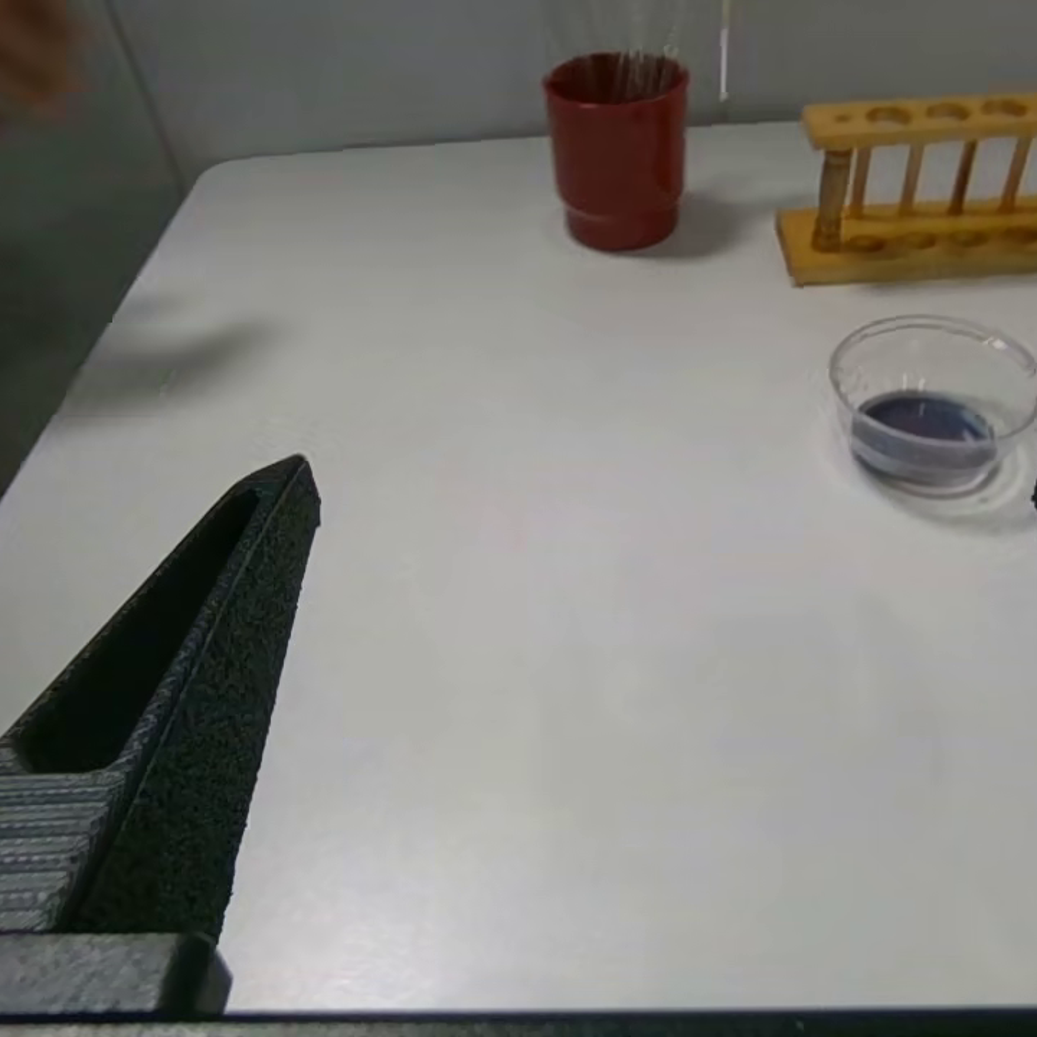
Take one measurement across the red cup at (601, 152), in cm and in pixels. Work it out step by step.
True span ~ 7.3 cm
Endpoints: (553, 152), (683, 152)
Span in pixels = 683 - 553 = 130 px
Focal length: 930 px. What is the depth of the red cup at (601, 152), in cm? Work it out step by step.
Depth = focal length * true span / span in pixels = 930 * 7.3 / 130 = 52.2 cm
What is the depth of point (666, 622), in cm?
35.5
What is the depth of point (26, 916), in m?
0.064
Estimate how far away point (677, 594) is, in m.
0.365
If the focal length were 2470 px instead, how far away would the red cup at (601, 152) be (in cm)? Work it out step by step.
Depth = focal length * true span / span in pixels = 2470 * 7.3 / 130 = 138.7 cm
